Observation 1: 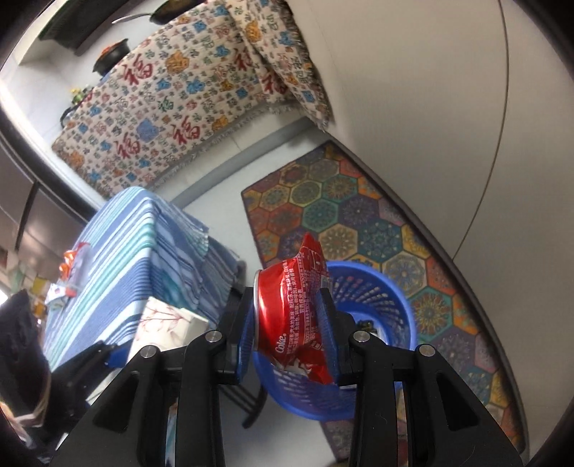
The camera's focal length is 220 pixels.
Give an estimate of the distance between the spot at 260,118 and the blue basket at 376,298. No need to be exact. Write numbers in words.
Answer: eighty-five centimetres
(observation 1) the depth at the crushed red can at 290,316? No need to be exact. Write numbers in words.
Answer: ten centimetres
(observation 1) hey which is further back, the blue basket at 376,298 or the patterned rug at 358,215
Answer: the patterned rug
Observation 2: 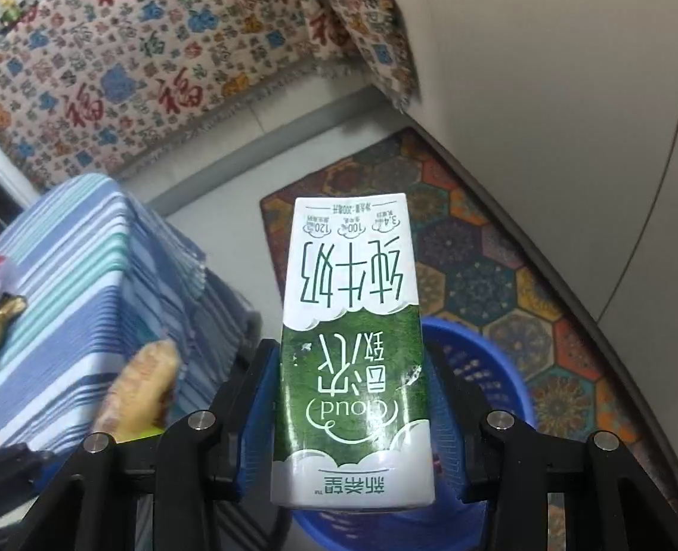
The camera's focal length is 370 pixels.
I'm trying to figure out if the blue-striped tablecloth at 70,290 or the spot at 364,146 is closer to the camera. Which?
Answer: the blue-striped tablecloth at 70,290
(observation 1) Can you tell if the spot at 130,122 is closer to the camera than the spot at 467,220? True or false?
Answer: false
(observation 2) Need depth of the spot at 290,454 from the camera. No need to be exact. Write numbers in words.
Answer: ten centimetres
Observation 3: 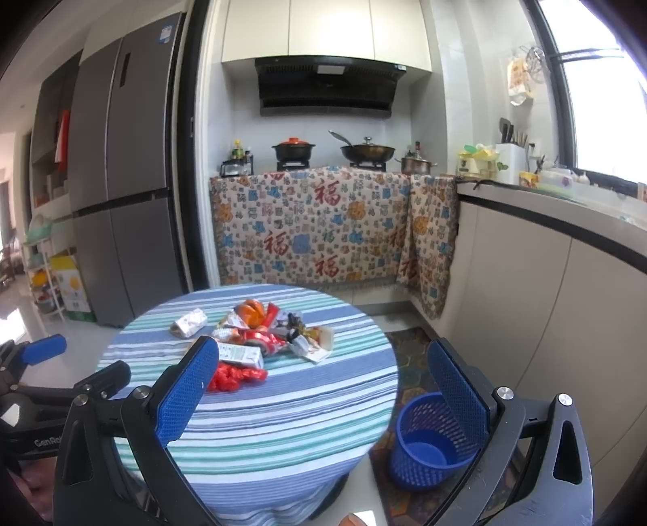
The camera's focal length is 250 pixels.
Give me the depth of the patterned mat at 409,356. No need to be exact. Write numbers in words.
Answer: one hundred seven centimetres
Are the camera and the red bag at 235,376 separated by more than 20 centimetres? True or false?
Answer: true
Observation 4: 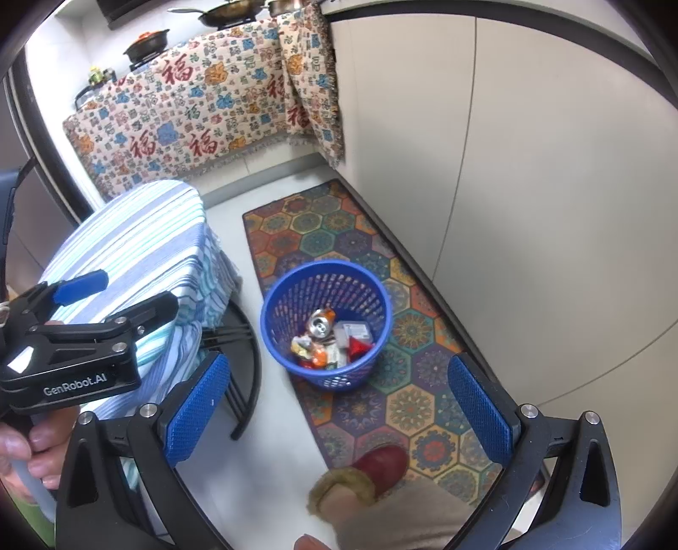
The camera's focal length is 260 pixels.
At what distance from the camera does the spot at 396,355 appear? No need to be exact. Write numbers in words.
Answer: sixty-six centimetres
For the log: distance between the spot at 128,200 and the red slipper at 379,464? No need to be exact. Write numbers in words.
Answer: eighty-five centimetres
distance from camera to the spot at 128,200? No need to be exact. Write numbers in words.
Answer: forty-seven centimetres
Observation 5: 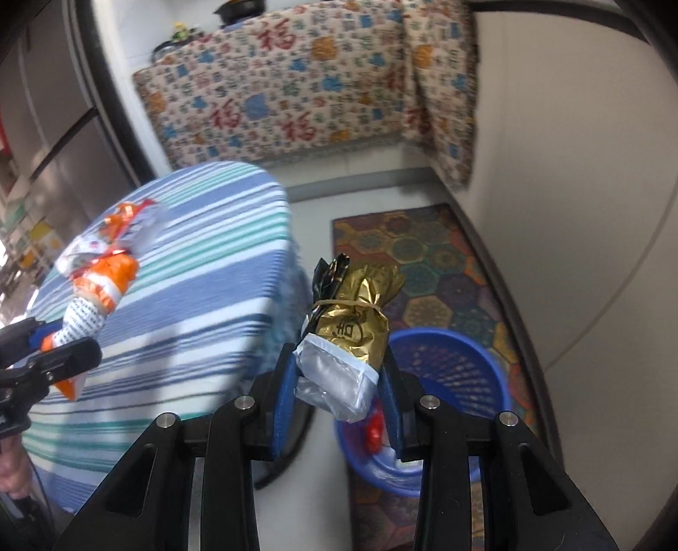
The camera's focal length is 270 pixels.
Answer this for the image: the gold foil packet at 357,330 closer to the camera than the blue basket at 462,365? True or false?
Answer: true
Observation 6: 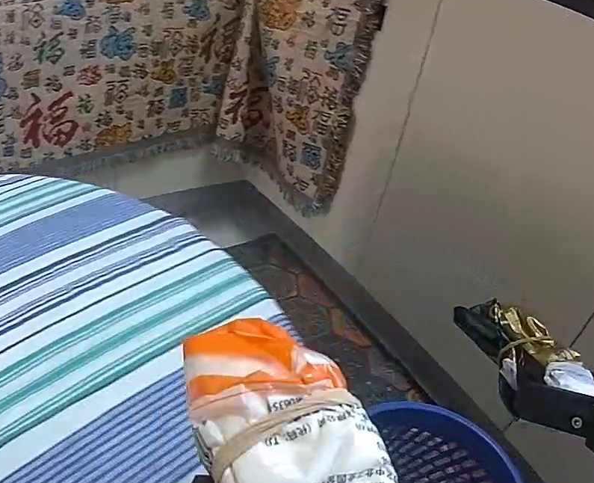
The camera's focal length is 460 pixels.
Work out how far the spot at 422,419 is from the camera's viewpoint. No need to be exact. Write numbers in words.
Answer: forty-nine centimetres
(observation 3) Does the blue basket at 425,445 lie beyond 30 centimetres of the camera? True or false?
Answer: true
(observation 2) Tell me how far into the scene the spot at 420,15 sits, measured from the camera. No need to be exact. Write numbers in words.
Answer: forty-seven centimetres
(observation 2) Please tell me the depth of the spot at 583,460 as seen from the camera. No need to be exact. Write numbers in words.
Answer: six centimetres
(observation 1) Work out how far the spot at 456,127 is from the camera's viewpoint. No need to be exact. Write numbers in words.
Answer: twenty-one centimetres
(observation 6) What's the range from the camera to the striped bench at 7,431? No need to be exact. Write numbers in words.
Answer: eighteen centimetres
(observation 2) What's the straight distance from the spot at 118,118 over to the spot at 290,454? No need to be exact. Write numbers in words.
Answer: ninety-eight centimetres
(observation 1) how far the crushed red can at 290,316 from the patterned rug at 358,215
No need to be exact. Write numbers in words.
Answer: sixty-one centimetres
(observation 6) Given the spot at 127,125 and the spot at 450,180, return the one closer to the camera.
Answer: the spot at 450,180
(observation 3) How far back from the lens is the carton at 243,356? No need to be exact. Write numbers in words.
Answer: thirty-nine centimetres
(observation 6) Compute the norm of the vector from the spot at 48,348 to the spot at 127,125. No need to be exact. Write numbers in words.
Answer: seventy-eight centimetres
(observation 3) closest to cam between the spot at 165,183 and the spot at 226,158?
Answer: the spot at 165,183
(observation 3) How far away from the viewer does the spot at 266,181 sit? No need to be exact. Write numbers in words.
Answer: one hundred five centimetres
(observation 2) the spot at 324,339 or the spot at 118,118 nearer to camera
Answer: the spot at 324,339
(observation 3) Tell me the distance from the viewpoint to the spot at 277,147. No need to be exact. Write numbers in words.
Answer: one hundred twenty-six centimetres
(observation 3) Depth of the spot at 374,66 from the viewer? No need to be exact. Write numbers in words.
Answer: one hundred six centimetres
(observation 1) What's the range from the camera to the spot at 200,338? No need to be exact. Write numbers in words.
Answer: eight centimetres
